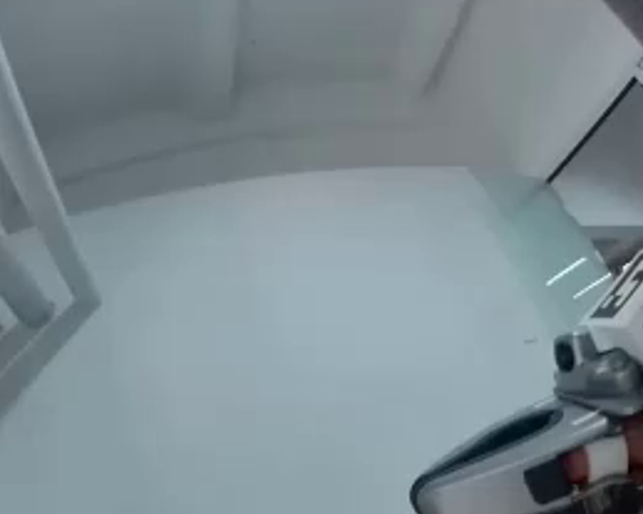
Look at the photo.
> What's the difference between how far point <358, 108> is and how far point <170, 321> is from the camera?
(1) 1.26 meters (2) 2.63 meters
(1) 1.26 meters
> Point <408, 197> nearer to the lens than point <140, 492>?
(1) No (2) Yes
(1) No
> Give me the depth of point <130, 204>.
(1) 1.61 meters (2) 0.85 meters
(1) 1.61 meters
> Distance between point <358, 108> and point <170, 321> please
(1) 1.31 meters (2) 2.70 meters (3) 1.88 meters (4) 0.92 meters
(3) 1.88 meters
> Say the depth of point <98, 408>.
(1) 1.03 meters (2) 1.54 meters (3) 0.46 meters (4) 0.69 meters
(1) 1.03 meters
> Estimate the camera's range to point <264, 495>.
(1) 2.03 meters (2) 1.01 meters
(2) 1.01 meters
